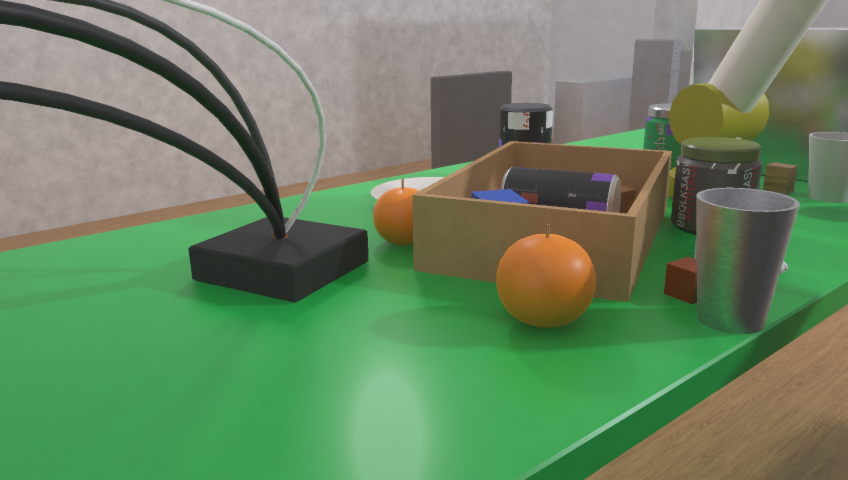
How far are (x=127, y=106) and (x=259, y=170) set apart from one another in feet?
9.107

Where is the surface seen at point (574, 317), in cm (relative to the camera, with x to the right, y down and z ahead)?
(11.3, 5.8, 51.1)

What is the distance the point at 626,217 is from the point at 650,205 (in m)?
0.111

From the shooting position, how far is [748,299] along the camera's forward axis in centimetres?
50.3

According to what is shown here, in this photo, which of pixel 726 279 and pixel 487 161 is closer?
pixel 726 279

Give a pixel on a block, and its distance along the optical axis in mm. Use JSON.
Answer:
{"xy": [682, 280], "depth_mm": 572}

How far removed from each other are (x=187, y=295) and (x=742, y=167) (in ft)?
1.847

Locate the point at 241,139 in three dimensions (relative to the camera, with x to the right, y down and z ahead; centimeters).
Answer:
(-13.8, -7.6, 51.4)

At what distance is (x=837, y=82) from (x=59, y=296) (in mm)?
942

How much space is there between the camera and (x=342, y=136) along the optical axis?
12.402ft

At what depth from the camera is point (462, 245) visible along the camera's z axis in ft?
2.050

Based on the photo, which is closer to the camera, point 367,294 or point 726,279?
point 726,279

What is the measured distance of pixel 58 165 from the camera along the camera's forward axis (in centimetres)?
288.8

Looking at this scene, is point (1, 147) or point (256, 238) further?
point (1, 147)

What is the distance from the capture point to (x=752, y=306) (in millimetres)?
506

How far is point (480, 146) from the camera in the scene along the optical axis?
11.406 ft

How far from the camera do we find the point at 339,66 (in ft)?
12.025

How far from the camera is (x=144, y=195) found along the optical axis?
3.150 metres
